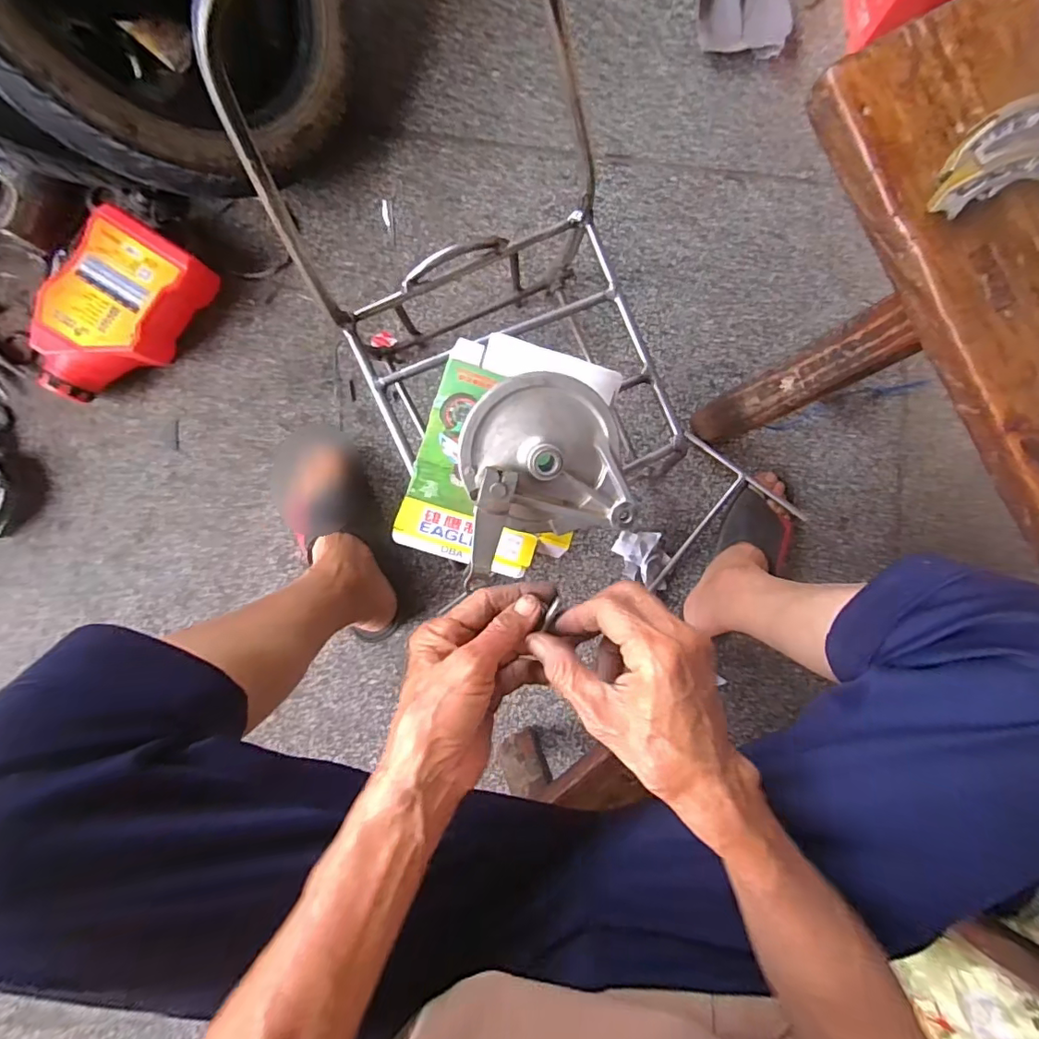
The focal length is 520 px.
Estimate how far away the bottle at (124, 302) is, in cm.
60.5
